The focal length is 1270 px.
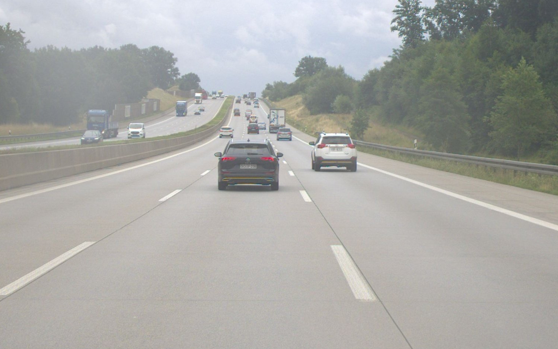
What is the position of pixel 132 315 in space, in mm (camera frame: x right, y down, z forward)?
(-1262, 1206, 10921)

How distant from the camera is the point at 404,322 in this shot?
1074 cm

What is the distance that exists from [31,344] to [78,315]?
1640mm

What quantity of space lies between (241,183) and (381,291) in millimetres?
20595

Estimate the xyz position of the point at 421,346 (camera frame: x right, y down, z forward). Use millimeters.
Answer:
(1054, 1265, 9455)

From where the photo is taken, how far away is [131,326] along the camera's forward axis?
10304 mm

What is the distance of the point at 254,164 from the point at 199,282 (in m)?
19.8

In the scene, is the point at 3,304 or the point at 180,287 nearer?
the point at 3,304

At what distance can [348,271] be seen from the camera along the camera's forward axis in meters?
14.7

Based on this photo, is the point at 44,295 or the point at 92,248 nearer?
the point at 44,295

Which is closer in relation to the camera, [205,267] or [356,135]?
[205,267]

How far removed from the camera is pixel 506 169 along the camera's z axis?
49.2m

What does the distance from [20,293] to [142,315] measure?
1950 mm

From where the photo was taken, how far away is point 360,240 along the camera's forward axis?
1911 cm

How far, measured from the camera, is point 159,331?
32.6 ft

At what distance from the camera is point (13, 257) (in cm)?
1586

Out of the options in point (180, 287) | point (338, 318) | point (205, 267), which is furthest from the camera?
point (205, 267)

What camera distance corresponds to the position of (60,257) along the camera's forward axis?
624 inches

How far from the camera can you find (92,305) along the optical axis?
37.9 ft

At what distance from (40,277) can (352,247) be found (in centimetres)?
543

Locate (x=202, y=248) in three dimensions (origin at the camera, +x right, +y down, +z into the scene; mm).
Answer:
(-1049, 1009, 17417)

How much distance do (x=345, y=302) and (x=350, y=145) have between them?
40.8m

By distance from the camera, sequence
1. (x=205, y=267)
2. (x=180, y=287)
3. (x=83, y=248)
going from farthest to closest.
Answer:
(x=83, y=248), (x=205, y=267), (x=180, y=287)
